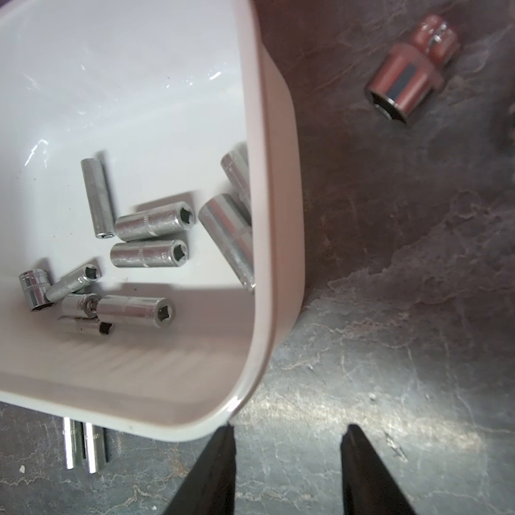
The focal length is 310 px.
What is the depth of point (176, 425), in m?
0.11
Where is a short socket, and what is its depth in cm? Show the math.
Pixel: (34, 279)
Endpoints: (31, 269), (42, 308)
Span in the image = √((42 - 31)² + (308 - 269)²) = 41 px
Actual span ≈ 2.8 cm
Distance from the camera = focal length × actual span / span in the image = 310 × 2.8 / 41 = 21.2 cm
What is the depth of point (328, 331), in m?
0.15
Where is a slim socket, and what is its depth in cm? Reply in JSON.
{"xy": [147, 253], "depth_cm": 18.1}
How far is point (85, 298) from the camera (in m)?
0.21
